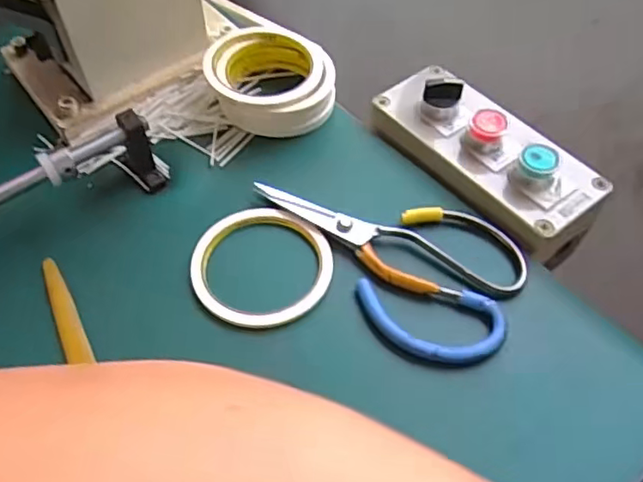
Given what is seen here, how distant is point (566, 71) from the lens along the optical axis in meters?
0.900

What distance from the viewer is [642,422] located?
13.55 inches

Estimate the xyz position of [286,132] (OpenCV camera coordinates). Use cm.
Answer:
(-2.8, -8.5, 46.0)

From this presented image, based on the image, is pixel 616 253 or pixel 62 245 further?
pixel 616 253

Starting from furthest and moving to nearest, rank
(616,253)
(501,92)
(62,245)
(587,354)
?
(616,253), (501,92), (62,245), (587,354)

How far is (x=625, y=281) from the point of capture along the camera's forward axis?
112.4 centimetres

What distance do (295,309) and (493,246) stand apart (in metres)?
0.143

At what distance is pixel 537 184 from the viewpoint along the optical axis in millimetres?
412

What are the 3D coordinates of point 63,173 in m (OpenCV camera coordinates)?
(-0.171, -0.045, 0.384)

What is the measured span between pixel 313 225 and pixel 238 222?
0.053 metres

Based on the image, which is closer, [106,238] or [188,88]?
[106,238]

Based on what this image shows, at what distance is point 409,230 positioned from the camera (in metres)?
0.408

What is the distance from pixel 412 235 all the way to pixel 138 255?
0.612ft

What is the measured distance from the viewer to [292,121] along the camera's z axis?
45.5 centimetres

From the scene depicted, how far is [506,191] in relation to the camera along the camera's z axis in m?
0.437

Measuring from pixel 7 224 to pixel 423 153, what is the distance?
0.990 ft

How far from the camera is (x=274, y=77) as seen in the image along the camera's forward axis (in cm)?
51.3

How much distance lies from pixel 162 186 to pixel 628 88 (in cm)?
72.6

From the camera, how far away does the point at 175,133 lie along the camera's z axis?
0.463 metres

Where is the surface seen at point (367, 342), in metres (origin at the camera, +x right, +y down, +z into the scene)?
(0.028, 0.062, 0.365)

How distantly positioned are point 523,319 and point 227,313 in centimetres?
18.4

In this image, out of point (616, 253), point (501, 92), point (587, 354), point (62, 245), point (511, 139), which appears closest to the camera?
point (587, 354)

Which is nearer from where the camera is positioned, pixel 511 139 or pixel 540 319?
pixel 540 319
